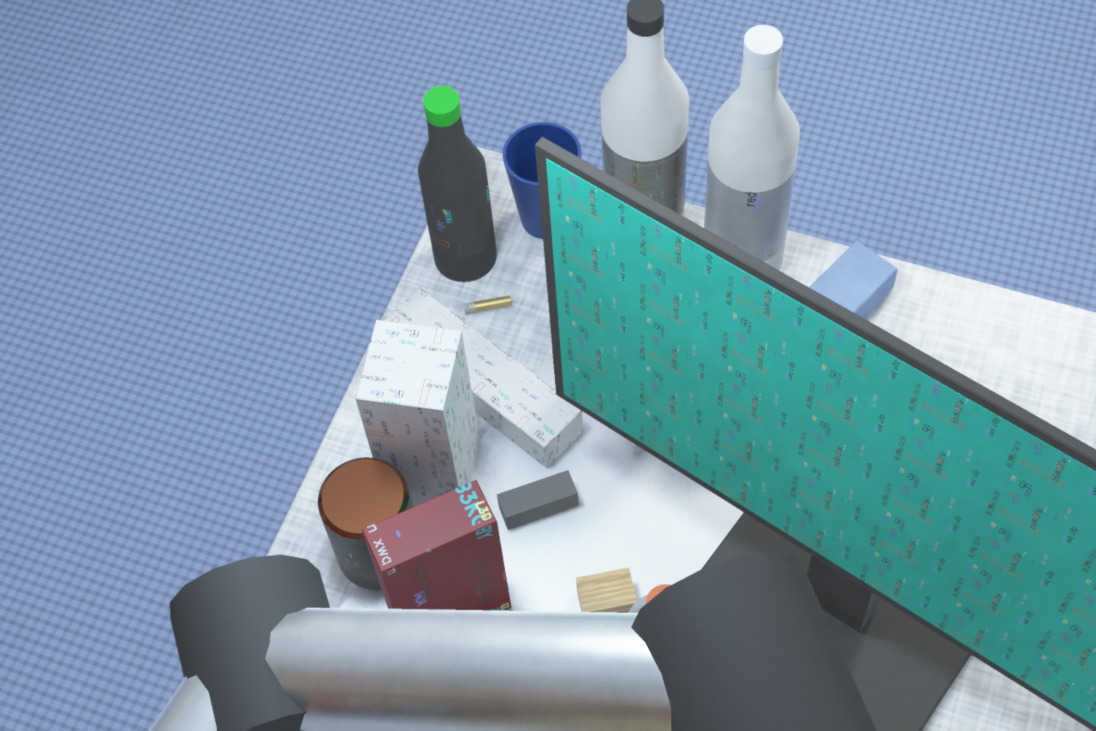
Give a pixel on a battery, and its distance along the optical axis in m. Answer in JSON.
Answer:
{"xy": [487, 305], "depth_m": 1.562}

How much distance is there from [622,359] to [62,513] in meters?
1.33

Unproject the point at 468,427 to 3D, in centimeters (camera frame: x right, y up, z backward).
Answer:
(-6.7, -5.3, -143.4)

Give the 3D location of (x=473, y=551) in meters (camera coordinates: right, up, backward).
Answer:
(-0.057, -0.143, -1.297)

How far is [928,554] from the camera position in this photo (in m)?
1.18

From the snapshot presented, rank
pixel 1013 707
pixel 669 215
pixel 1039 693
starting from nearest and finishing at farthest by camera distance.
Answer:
1. pixel 669 215
2. pixel 1039 693
3. pixel 1013 707

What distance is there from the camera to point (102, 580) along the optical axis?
7.526 ft

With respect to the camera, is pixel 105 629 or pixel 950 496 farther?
pixel 105 629

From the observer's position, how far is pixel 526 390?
1.48m

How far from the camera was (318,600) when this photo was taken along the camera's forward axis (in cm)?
104.7

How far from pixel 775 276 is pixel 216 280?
1.63m

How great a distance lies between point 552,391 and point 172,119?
1422mm

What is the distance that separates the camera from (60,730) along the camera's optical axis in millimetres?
2189

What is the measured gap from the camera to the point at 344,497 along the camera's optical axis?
53.38 inches

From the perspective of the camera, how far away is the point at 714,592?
2.775ft

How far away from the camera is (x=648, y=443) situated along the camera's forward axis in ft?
4.40

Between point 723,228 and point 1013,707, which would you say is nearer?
point 1013,707

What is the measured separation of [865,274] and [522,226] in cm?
32.7
